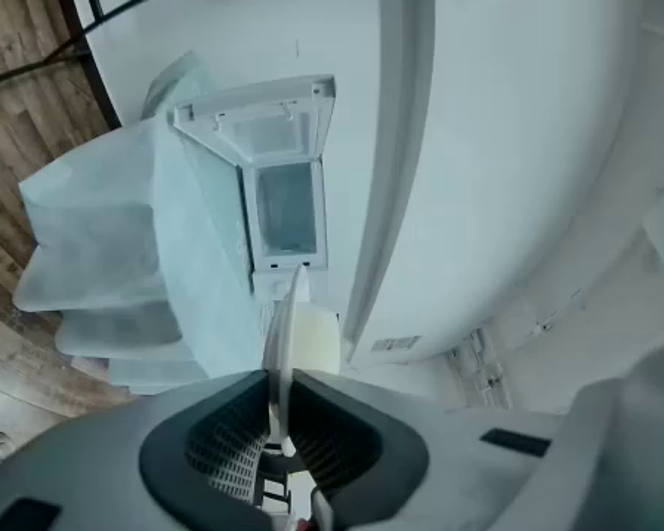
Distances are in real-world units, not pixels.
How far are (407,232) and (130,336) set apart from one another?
132.7 centimetres

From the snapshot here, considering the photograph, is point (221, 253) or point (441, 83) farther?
point (441, 83)

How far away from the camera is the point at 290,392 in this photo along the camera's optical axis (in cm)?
9.3

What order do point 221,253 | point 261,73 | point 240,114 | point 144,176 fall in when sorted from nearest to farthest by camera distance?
point 144,176 < point 240,114 < point 221,253 < point 261,73

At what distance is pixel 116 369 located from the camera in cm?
31.7

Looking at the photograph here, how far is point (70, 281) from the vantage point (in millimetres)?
197

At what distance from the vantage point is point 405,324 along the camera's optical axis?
2.213 meters

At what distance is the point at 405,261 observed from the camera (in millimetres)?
1493

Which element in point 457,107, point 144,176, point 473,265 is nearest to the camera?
point 144,176

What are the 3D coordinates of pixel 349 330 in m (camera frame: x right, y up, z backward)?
(0.205, -0.707, -2.424)

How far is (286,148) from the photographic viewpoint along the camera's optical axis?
507 mm

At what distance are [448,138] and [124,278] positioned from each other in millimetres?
1221

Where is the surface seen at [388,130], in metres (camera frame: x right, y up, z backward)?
(0.292, 0.637, -0.995)

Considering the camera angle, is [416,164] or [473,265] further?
[473,265]

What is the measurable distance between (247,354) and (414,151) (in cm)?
109.1

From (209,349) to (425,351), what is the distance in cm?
319.2

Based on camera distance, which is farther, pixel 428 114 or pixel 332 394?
pixel 428 114

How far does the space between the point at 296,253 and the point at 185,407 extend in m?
0.650

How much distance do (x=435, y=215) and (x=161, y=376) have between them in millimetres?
1389

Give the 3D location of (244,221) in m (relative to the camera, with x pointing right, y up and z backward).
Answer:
(-0.272, 0.143, -0.659)

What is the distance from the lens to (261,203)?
2.168 feet

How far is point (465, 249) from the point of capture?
4.971ft

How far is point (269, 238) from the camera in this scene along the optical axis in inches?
29.15
